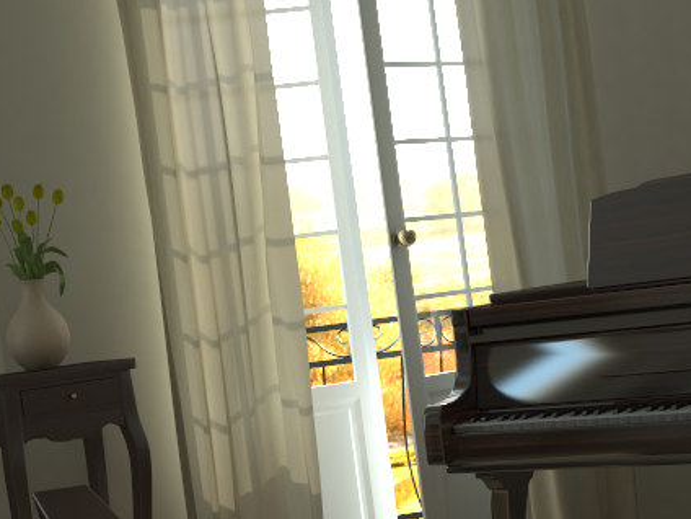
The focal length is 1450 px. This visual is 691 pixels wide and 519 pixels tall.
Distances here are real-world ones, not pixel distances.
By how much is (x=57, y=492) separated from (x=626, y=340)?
2774 mm

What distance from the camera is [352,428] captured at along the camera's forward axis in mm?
5583

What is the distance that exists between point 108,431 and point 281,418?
0.62m

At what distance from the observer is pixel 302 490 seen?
5.05 m

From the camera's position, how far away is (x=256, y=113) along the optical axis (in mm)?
5086

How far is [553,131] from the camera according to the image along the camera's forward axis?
17.7 feet

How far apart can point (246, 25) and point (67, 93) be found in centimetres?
68

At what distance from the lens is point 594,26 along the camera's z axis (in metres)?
5.60

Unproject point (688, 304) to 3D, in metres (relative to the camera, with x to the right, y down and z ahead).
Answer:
(0.88, 0.12, 3.86)

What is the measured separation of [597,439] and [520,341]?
425 mm

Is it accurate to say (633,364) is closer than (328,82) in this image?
Yes

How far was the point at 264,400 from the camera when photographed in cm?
508

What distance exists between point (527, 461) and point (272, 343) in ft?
4.98

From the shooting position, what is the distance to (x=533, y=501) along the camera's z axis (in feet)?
17.2

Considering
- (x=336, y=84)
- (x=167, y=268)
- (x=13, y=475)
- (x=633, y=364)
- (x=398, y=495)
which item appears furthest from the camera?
(x=398, y=495)

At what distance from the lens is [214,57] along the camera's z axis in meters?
5.02

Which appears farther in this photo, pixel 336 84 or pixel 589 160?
pixel 336 84

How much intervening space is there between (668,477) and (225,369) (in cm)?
178

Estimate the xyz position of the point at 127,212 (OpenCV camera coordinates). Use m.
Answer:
(-0.77, -0.17, 5.09)

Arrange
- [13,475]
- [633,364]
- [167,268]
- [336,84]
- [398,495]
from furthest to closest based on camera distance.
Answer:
[398,495]
[336,84]
[167,268]
[13,475]
[633,364]

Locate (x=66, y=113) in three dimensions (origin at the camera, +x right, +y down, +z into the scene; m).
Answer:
(-0.99, -0.52, 5.05)

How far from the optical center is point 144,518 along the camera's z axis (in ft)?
15.3
